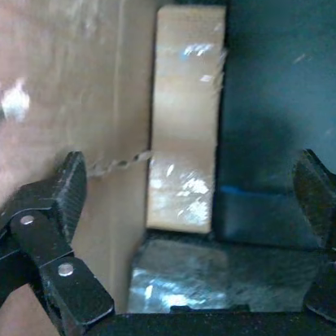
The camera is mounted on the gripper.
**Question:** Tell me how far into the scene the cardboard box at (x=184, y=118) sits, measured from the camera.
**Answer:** 29.6 cm.

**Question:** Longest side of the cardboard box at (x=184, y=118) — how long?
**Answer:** 18.9 cm.

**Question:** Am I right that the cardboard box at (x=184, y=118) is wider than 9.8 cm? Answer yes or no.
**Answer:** No.

